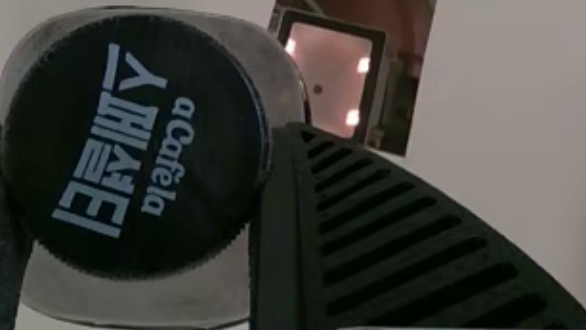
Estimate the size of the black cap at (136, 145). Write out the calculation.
True size ≈ 3.8 cm
Opposite edges: (11, 187), (261, 104)
Size in pixels = √((261 - 11)² + (187 - 104)²) = 263 px
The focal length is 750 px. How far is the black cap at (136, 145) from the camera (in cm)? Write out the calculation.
Distance from the camera = focal length · true size / size in pixels = 750 · 3.8 / 263 = 10.8 cm
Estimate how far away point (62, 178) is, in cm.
10.6
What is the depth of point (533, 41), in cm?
28.5
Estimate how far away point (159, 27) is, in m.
0.110
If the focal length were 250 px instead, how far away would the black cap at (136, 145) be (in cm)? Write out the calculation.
Distance from the camera = focal length · true size / size in pixels = 250 · 3.8 / 263 = 3.6 cm
